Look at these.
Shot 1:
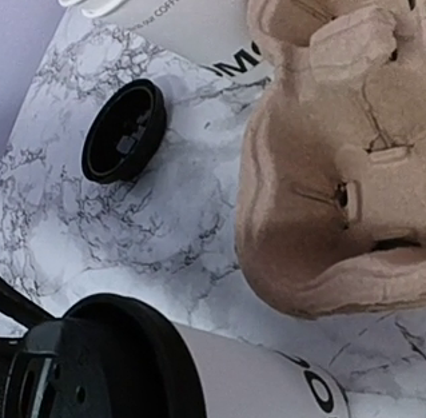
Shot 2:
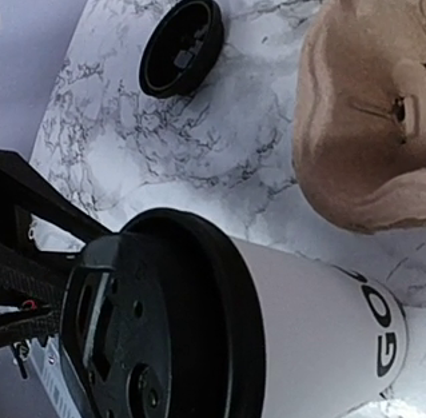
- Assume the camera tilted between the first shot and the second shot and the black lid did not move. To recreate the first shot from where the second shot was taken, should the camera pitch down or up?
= up
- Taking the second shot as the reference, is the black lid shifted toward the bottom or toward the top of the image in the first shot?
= toward the bottom
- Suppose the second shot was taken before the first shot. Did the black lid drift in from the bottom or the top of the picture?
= the top
